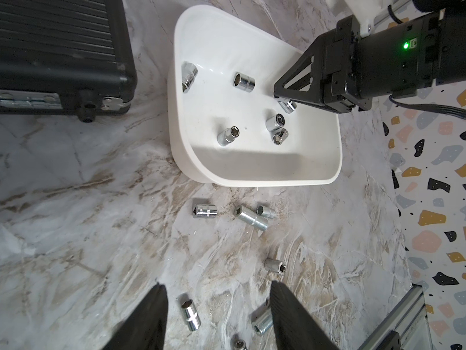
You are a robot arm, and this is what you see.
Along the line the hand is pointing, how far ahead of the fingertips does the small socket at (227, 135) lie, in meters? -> approximately 0.169 meters
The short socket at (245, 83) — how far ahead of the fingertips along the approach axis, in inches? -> approximately 9.2 inches
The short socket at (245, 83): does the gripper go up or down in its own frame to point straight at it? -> up
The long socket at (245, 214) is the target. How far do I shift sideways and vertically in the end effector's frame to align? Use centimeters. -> 3.2 centimeters to the right, then 5.7 centimeters down
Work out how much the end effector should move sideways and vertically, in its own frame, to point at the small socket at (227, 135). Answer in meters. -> 0.009 meters to the right, then 0.029 meters up
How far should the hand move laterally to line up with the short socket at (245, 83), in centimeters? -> 3.5 centimeters to the right
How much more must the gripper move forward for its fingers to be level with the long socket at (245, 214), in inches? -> approximately 5.5 inches
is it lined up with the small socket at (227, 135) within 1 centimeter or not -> no
